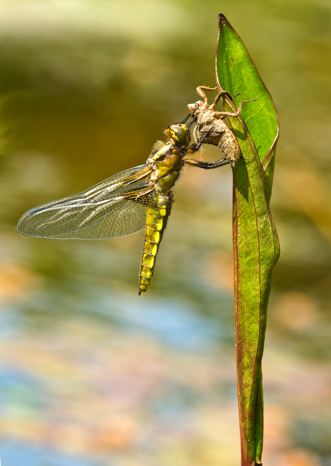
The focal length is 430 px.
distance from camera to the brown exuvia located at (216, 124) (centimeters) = 10.7
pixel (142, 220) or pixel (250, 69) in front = pixel (250, 69)
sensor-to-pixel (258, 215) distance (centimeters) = 9.5
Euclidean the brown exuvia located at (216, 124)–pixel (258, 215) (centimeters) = 2.8
